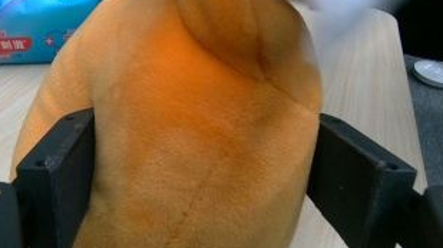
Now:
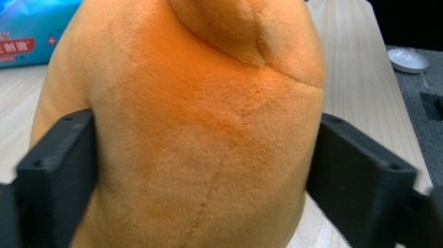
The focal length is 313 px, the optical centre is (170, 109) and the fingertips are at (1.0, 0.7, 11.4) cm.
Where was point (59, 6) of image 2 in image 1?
[58, 6]
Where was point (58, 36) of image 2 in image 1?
[57, 36]
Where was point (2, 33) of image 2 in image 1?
out of view
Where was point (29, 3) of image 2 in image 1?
[26, 1]
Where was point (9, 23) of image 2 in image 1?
[5, 21]
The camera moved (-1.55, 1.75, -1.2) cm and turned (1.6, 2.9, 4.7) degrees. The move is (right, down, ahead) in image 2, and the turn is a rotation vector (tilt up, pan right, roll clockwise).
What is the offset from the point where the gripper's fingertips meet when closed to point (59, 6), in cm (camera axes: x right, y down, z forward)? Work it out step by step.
Same point in image 1: (58, 6)
Lens distortion: small
With the camera's turn undone = (58, 6) rotated by (-1.6, -2.9, -4.7) degrees = (33, 24)
Disparity in x = 33 - 59 = -26 px
Pixels from centre = 33 - 170 = -137 px
Depth = (focal length * move right - pixels from centre * move ahead) / disparity = (313 * (-1.55) - (-137) * (-1.2)) / (-26) = (-485.15 - 164.4) / (-26) = -649.55 / (-26) = 25.0 cm
Right of the camera = (x - centre x) * depth / focal length = (59 - 170) * 25.0 / 313 = -8.9 cm
Down from the camera = (y - centre y) * depth / focal length = (6 - 109) * 25.0 / 313 = -8.2 cm
Offset = (right, down, depth) - fingertips = (-8.9, -8.2, 25.0) - (1.0, 0.7, 11.4) = (-9.9, -8.9, 13.6) cm
Between the fingers? no
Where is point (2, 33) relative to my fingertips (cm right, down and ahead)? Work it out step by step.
Same point in image 1: out of view, so can't triangulate
Depth by eye ≈ 24.6 cm
Right of the camera ≈ -13.4 cm
Down from the camera ≈ -6.0 cm
Offset = (right, down, depth) - fingertips = (-13.4, -6.0, 24.6) - (1.0, 0.7, 11.4) = (-14.4, -6.7, 13.2) cm
Between the fingers? no
